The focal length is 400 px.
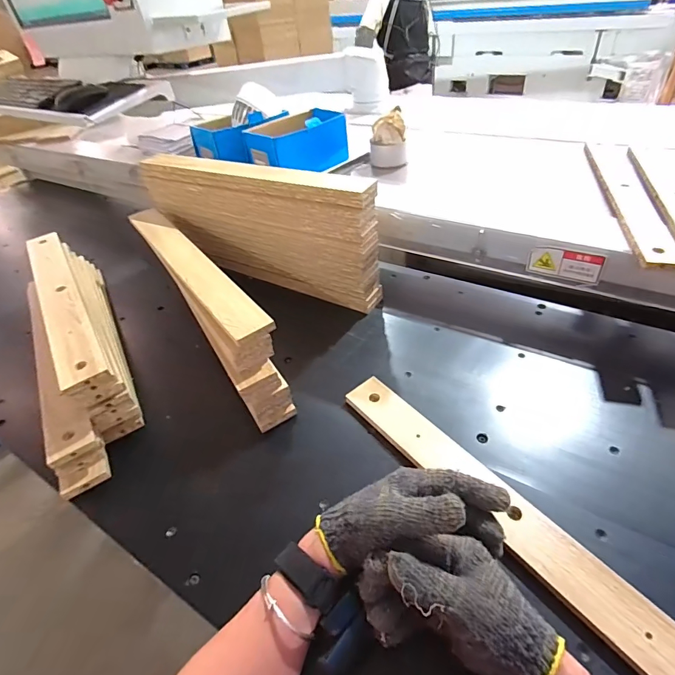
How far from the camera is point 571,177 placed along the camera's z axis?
79.0 centimetres

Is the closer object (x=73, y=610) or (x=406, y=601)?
(x=406, y=601)

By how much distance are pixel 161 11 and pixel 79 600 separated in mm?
1624

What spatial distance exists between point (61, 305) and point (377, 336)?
1.535 ft

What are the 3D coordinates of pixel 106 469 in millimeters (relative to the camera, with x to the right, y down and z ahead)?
(-281, 161, 516)

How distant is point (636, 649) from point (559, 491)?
0.461ft

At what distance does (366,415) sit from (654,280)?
43.6 centimetres

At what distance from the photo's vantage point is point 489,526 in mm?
349

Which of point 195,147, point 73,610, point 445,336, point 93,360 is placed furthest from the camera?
point 73,610

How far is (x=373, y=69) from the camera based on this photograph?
3.803 ft

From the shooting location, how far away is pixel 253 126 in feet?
2.778

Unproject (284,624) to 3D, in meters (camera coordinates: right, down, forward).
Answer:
(-0.041, 0.227, 0.327)

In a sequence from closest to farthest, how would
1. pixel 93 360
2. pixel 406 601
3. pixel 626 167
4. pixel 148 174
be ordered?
pixel 406 601 → pixel 93 360 → pixel 626 167 → pixel 148 174

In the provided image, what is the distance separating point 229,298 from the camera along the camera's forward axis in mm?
531

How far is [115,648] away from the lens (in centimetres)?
128.0

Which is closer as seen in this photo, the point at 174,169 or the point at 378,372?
the point at 378,372

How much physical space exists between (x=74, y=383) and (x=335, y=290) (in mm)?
390

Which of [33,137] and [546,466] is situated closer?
[546,466]

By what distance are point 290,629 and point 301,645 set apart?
1.7 cm

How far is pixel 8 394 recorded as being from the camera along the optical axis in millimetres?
661

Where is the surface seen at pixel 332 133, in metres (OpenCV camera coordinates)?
(-0.008, -0.439, 0.858)

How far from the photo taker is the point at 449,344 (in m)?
0.608

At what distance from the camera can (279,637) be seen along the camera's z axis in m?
0.324
